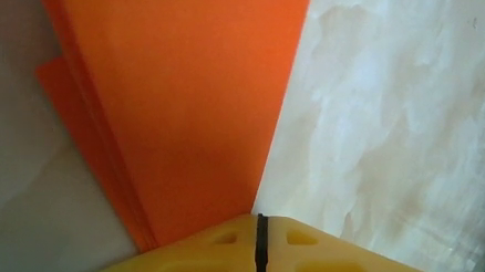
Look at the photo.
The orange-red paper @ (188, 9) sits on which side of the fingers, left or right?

Left.

